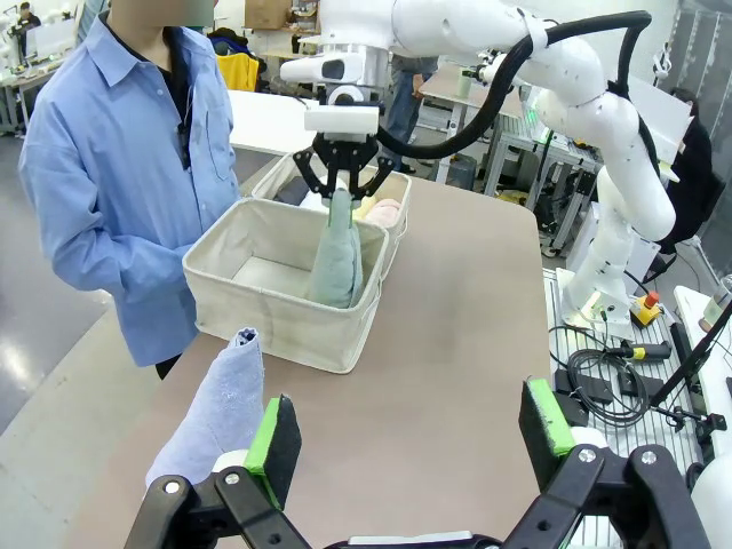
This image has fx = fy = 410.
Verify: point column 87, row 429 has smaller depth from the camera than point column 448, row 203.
No.
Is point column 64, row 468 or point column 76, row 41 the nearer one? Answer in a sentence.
The nearer to the camera, of point column 64, row 468 and point column 76, row 41, is point column 64, row 468.
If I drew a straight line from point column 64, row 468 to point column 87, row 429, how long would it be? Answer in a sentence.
The distance from point column 64, row 468 to point column 87, row 429 is 7.6 in.
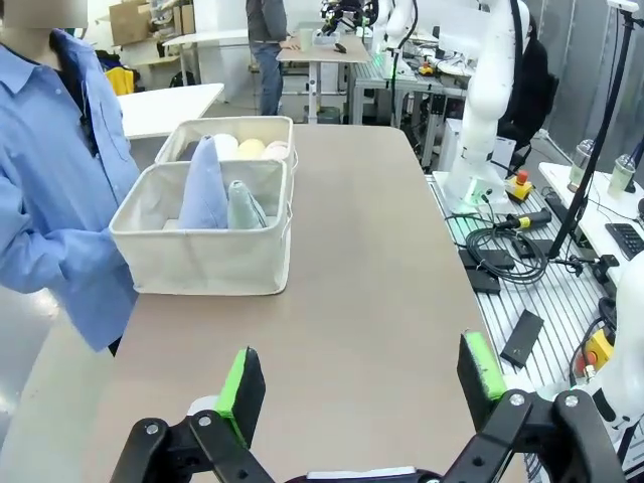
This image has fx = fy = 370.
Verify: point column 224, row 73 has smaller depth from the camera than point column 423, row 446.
No.
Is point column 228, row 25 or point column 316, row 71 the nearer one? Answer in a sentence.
The nearer to the camera, of point column 228, row 25 and point column 316, row 71, is point column 316, row 71.
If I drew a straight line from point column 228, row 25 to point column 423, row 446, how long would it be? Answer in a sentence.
The distance from point column 228, row 25 to point column 423, row 446 is 154.8 in.
